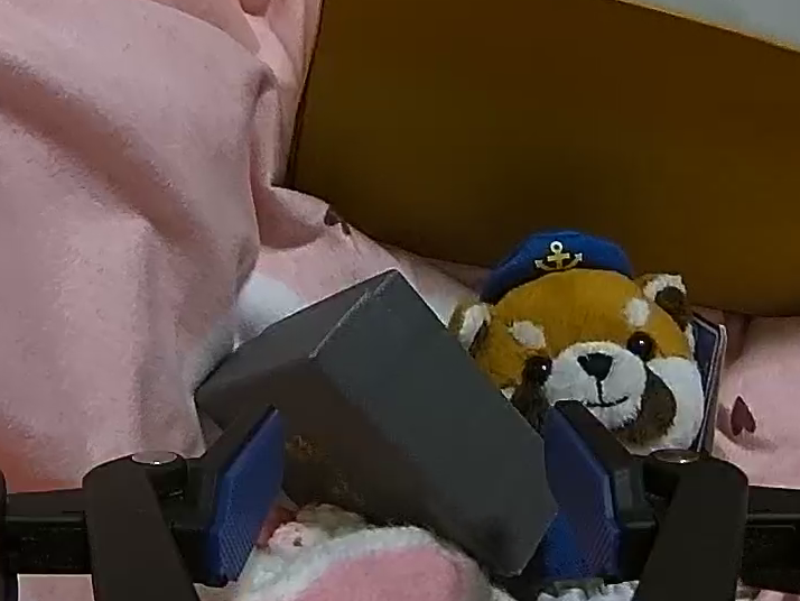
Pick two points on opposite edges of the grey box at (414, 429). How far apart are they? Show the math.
Real size ≈ 4.7 cm
Edge pixels: (329, 502), (481, 373)
Apparent size = √((481 − 329)² + (502 − 373)²) = 199 px
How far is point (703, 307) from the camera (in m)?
0.30
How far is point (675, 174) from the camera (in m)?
0.26
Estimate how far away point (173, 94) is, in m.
0.21
